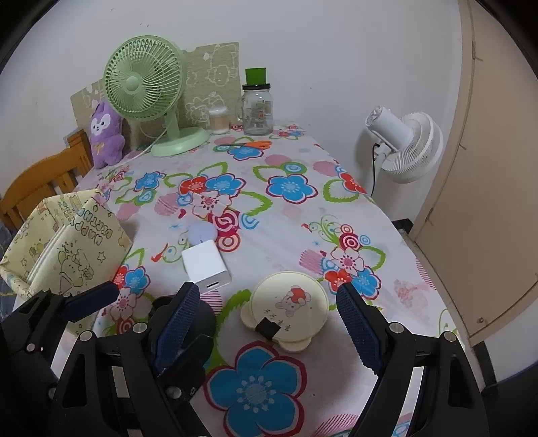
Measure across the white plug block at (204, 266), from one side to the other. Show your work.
Actual span ≈ 3.8 cm
Opposite edges: (187, 274), (222, 259)
Span in pixels = sqrt((222 - 187)^2 + (274 - 259)^2) = 38 px
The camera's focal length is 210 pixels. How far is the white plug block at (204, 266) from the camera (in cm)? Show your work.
Distance = focal length * actual span / span in pixels = 210 * 3.8 / 38 = 21.0 cm
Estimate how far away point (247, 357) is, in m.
0.15
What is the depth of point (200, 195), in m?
0.31
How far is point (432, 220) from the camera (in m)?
0.95
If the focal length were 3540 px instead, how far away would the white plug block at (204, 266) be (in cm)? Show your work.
Distance = focal length * actual span / span in pixels = 3540 * 3.8 / 38 = 354.0 cm
